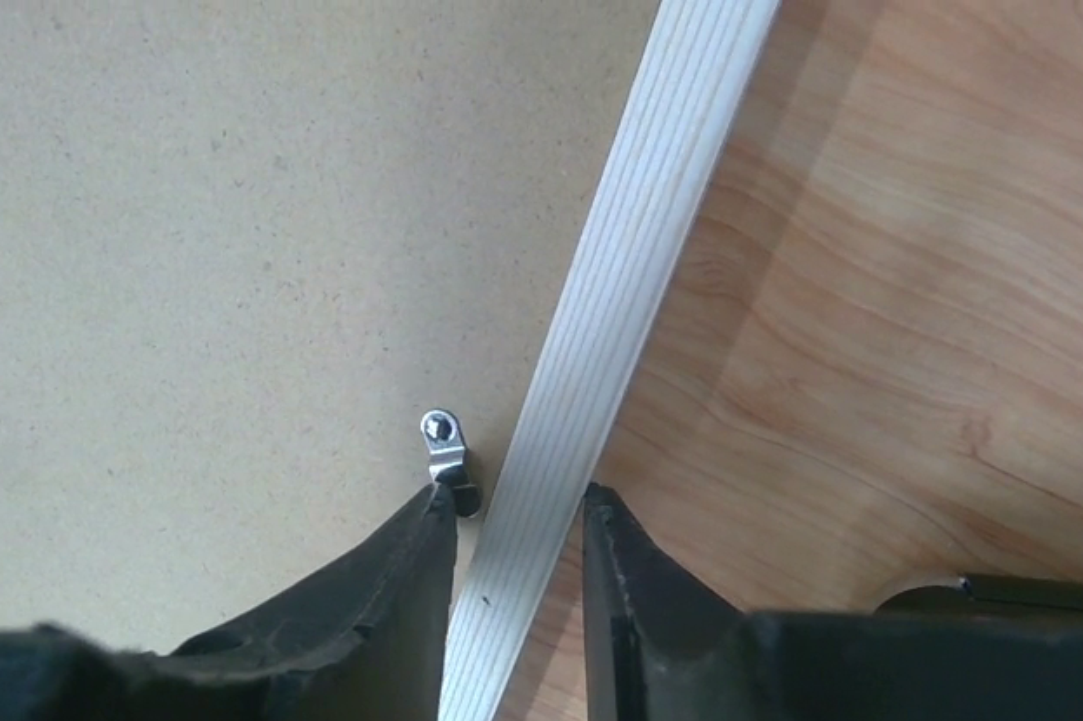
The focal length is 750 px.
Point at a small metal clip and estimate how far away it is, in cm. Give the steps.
Location: (440, 426)
Endpoints: (432, 410), (465, 516)
Size in the image = sqrt((465 - 432)^2 + (516 - 410)^2) = 111 px
Physical size ≈ 2.4 cm
Depth = focal length * physical size / size in the image = 750 * 2.4 / 111 = 16.2 cm
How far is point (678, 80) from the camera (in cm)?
12.0
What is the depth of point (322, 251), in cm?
14.0
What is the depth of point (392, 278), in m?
0.14
